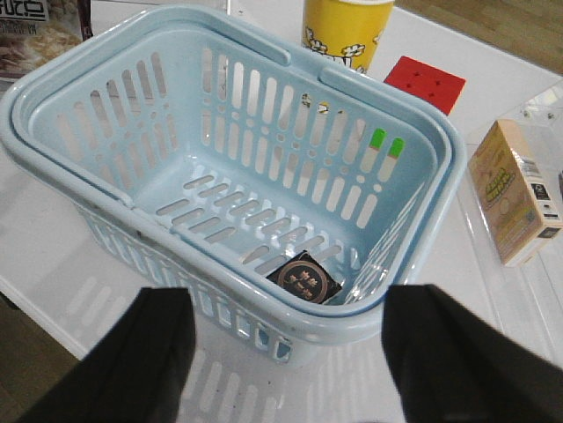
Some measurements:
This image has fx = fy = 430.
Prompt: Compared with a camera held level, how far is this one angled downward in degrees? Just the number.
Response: 54

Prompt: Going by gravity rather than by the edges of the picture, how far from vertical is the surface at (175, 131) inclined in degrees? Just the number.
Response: 4

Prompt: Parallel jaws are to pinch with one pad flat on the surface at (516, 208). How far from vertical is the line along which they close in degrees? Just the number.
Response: 89

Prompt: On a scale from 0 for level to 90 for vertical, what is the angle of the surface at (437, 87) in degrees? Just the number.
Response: 0

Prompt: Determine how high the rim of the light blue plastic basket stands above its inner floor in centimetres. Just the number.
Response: 17.9

